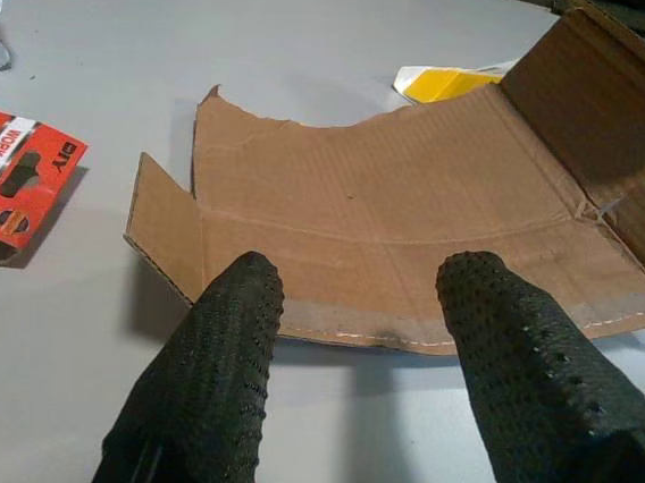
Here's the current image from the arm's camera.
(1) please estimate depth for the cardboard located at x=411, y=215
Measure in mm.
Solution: 192
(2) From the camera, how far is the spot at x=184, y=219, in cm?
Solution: 14.1
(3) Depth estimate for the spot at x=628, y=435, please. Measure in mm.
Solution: 56
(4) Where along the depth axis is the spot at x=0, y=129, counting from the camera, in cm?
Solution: 15.2
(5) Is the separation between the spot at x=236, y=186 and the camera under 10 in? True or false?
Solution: true
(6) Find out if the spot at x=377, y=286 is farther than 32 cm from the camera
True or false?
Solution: false
